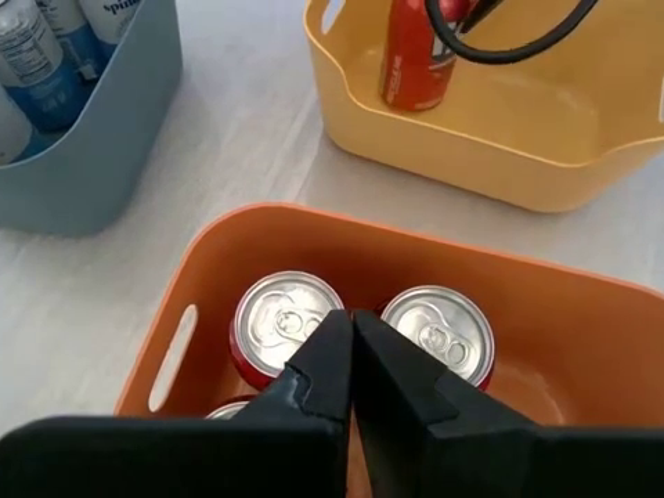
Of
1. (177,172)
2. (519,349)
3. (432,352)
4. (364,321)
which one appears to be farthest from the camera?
(177,172)

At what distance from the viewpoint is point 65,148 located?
0.275 m

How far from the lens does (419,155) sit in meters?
0.386

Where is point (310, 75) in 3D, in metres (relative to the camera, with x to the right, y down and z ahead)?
(-0.024, -0.186, 0.480)

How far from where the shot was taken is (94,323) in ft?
1.124

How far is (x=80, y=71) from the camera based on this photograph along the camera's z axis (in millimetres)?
435

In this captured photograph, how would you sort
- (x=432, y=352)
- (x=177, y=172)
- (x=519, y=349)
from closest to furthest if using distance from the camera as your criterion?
(x=432, y=352) → (x=519, y=349) → (x=177, y=172)

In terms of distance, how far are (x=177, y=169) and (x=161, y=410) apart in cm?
24.8

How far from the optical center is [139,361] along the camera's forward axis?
210 mm

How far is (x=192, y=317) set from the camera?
0.254 m

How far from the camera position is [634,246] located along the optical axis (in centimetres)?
40.3

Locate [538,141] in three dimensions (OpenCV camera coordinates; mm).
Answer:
(197, -103, 445)

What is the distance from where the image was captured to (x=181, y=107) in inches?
17.75

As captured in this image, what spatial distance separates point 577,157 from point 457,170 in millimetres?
135

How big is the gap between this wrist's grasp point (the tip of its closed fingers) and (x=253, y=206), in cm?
14.8

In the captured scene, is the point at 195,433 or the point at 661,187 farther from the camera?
the point at 661,187

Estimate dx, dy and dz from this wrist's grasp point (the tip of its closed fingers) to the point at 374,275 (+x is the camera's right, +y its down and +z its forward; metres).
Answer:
(0.025, -0.003, 0.173)

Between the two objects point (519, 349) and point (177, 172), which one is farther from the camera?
point (177, 172)

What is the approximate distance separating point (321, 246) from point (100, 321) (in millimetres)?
204

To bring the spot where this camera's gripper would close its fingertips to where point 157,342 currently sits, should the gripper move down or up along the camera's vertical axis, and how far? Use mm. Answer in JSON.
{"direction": "down", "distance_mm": 28}

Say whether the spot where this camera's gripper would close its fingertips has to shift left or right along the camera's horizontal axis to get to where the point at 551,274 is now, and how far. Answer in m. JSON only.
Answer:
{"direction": "right", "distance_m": 0.118}

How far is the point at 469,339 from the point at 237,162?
282 mm

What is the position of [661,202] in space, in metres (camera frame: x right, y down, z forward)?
(0.296, -0.042, 0.426)

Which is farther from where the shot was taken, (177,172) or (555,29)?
(177,172)

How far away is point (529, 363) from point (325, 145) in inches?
10.07

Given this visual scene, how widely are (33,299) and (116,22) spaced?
249mm

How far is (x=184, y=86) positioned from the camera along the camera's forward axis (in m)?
0.464
